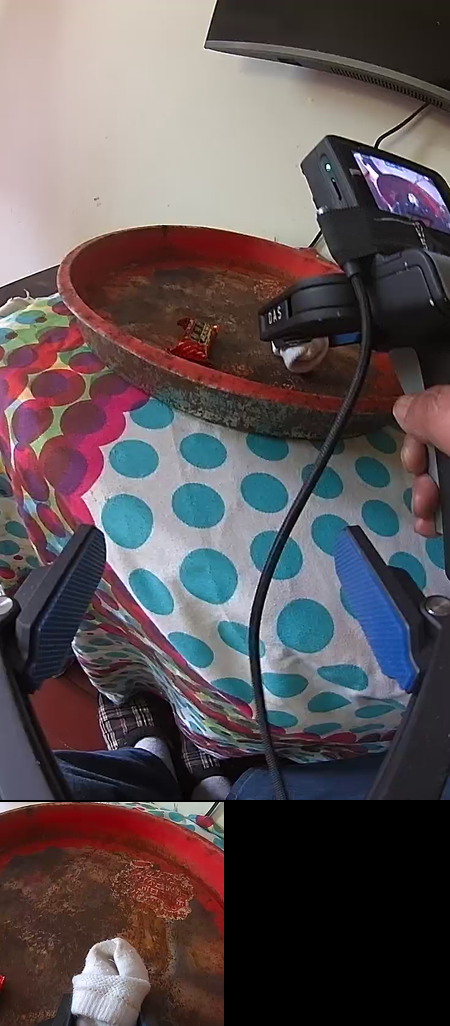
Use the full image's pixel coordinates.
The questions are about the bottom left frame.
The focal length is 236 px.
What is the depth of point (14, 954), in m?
0.156
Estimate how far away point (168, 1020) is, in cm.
14.0
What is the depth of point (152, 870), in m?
0.228
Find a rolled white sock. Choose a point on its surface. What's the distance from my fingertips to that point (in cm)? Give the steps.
Where the fingertips would meet: pixel (107, 1006), depth ~ 12.9 cm
Rolled white sock: pixel (109, 988), depth ~ 10.4 cm
Ahead = object depth - fingertip depth = 10.4 - 12.9 = -2.5 cm
Right of the fingertips ~ 0.1 cm
Down from the fingertips ~ -1.6 cm
Distance = sqrt(ahead**2 + right**2 + down**2) = sqrt((-2.5)**2 + 0.1**2 + (-1.6)**2) = 3.0 cm
